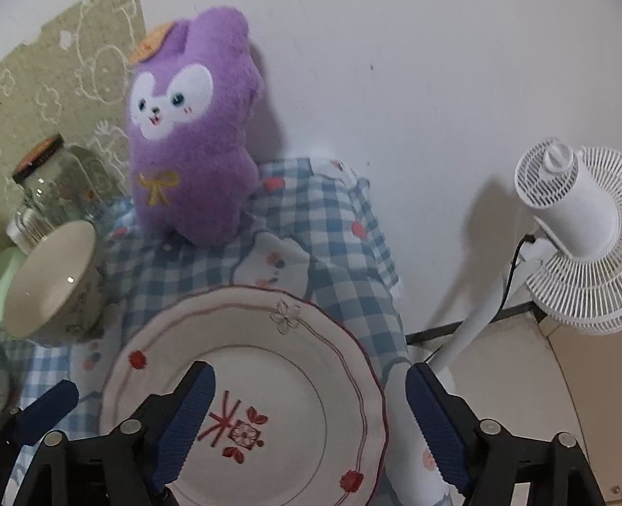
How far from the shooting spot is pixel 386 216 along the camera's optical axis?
46.0cm

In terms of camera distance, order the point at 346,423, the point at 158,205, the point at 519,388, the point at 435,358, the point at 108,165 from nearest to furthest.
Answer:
the point at 346,423 → the point at 158,205 → the point at 108,165 → the point at 435,358 → the point at 519,388

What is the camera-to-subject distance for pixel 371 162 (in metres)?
0.379

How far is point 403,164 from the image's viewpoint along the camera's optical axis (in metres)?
0.388

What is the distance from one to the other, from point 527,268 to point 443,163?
0.193 metres

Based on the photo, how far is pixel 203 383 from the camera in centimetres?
9.8

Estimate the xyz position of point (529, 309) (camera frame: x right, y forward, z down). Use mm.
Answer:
(872, 929, 195)

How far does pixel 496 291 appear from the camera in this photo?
388mm

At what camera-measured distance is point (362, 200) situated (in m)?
0.373

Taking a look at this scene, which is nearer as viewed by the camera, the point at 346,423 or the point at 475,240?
the point at 346,423

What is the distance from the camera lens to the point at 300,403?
0.533 feet

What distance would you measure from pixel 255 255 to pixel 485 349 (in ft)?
3.169

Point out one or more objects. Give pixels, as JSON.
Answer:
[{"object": "white floor fan", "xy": [595, 237]}]

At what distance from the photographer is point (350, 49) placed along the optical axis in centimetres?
26.2

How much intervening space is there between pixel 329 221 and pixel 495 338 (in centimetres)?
96.2

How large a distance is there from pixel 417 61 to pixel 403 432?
14.28 inches

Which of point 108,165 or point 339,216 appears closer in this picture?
point 339,216

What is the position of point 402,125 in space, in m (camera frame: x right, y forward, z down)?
(0.115, 0.341, -0.166)
